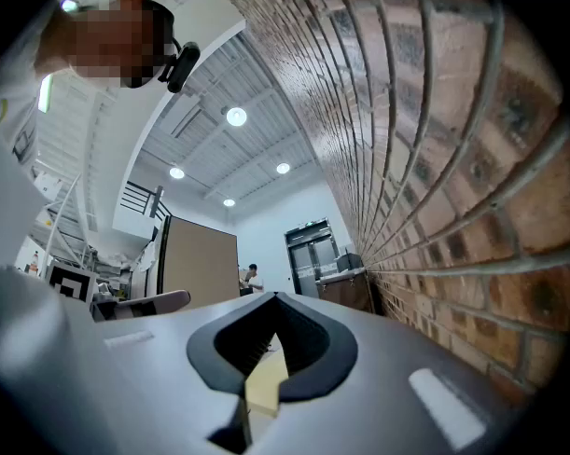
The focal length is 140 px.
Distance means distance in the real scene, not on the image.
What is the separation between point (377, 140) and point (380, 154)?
35 millimetres

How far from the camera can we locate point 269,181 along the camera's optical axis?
256.92 inches

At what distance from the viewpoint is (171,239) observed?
3.557 ft

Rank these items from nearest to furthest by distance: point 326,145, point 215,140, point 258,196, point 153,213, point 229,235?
point 326,145
point 229,235
point 153,213
point 215,140
point 258,196

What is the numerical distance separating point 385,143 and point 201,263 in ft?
5.21

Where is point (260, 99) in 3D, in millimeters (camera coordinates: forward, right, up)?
(3087, -657, 3632)

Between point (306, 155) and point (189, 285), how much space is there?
19.716 ft

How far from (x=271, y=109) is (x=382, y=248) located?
16.101 ft

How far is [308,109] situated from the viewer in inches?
35.26

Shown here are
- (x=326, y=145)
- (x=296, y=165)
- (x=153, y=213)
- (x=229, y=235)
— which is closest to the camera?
(x=326, y=145)

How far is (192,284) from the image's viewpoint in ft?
3.70

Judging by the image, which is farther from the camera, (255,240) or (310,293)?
(255,240)

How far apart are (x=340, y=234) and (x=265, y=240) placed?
307.5cm

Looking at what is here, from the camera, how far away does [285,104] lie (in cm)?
324.8

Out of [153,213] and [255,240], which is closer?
[153,213]

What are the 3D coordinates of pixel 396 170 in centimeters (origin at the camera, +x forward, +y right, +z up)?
(23.3, 22.8, 11.5)

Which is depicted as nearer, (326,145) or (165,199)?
(326,145)

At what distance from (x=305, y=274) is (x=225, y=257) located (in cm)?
397.6

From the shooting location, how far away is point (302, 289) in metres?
4.88

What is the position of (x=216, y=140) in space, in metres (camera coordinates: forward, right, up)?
(4.016, -2.311, 2.981)

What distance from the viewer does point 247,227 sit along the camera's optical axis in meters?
6.58

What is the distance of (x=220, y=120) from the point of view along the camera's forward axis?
3.45m

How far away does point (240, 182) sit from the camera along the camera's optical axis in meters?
6.05
